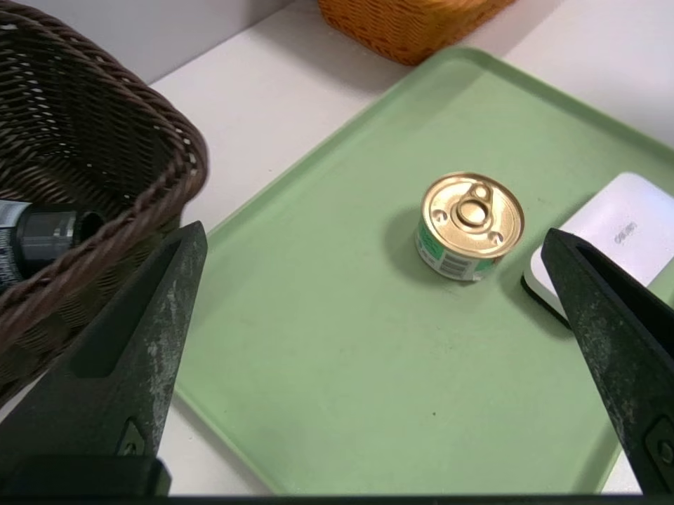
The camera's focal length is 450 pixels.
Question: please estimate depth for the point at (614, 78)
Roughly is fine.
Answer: 42 cm.

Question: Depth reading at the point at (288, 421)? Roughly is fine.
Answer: 25 cm.

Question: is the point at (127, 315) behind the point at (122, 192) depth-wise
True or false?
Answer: False.

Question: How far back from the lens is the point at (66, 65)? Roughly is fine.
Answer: 27 cm.

